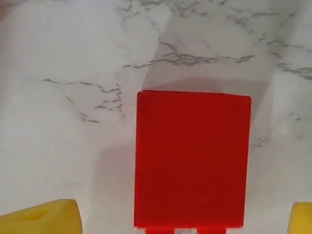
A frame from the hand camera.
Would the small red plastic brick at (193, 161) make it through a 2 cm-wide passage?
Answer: Nope.
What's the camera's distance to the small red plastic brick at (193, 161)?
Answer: Somewhere near 90 mm.
